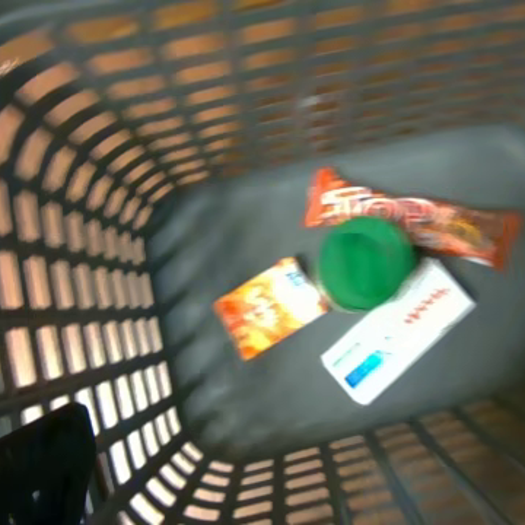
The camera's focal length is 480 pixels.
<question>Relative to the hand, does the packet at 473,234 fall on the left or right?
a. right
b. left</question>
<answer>a</answer>
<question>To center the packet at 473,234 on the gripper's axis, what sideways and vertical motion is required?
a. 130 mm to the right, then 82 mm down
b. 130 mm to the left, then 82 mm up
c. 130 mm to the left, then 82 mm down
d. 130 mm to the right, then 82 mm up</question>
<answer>a</answer>
